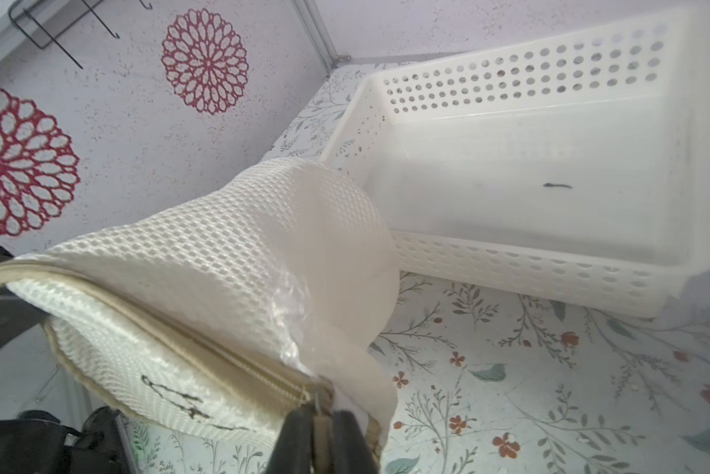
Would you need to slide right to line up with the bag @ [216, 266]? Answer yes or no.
no
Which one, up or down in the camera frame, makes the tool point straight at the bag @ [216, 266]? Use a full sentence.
To point straight at the bag @ [216, 266], the robot's hand shifts in its camera picture up.
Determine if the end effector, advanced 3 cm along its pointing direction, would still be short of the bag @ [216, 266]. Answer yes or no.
yes
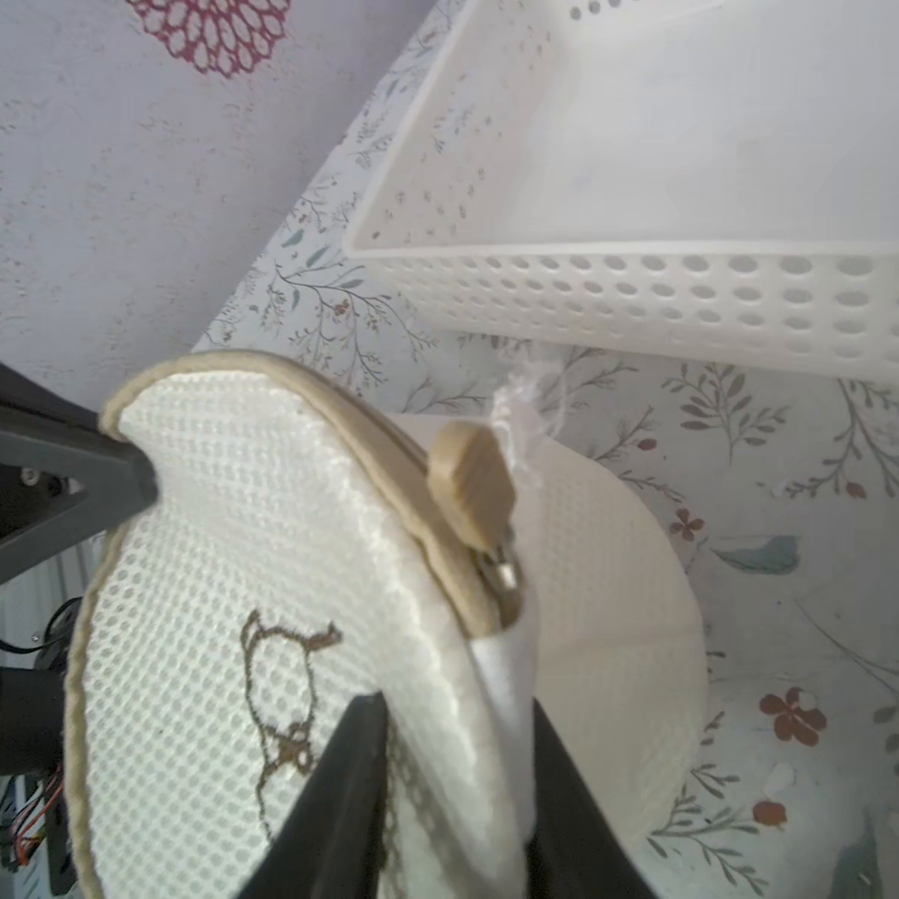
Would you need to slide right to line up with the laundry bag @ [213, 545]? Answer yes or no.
no
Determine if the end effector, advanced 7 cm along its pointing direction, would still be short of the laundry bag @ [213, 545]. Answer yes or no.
no
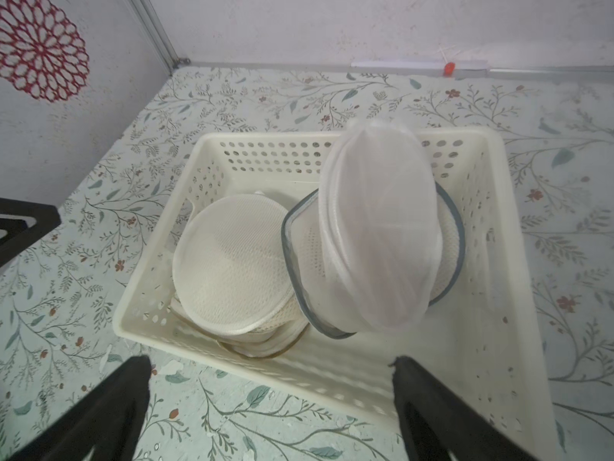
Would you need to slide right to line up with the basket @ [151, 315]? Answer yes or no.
no
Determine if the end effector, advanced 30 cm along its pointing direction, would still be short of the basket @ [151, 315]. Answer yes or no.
no
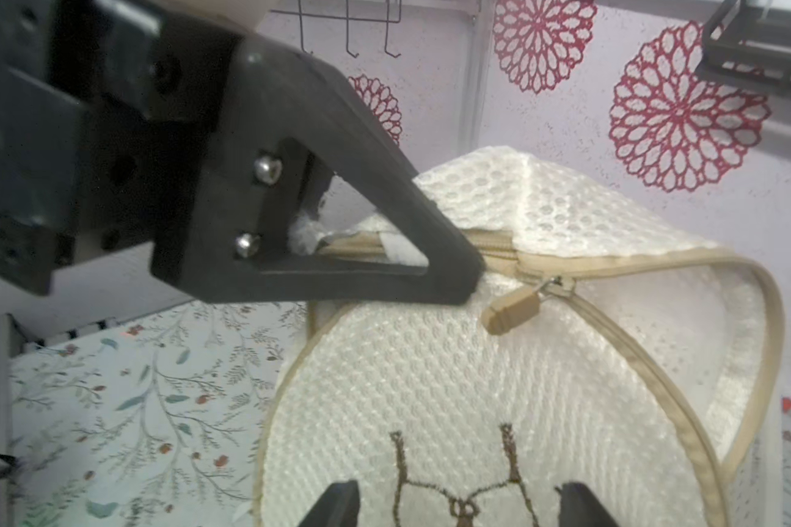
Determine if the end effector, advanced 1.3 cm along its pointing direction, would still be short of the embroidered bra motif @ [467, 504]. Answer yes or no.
yes
